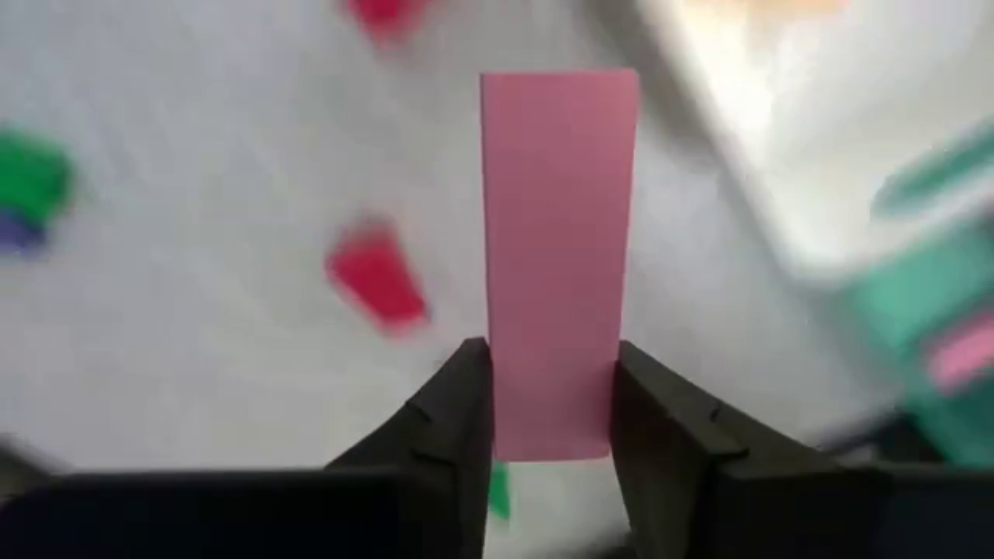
Operator: For someone standing opposite the camera and facing it, is the small red block at pixel (364, 263) to their right or left of the pink block at pixel (556, 115)?
Robot: right
Operator: Treating the picture as a map oriented with north at the top, which is further south: the pink block at pixel (556, 115) or the small red block at pixel (364, 263)?
Robot: the small red block
Operator: Moving straight at a fixed speed, which of the small red block at pixel (364, 263) or the pink block at pixel (556, 115) would take the camera fewer seconds to touch?
Robot: the pink block
Operator: Judging sizes from this photo as if everything were the same distance away, would you overestimate or underestimate the size of the pink block at pixel (556, 115) relative to the small red block at pixel (364, 263)?
Robot: overestimate
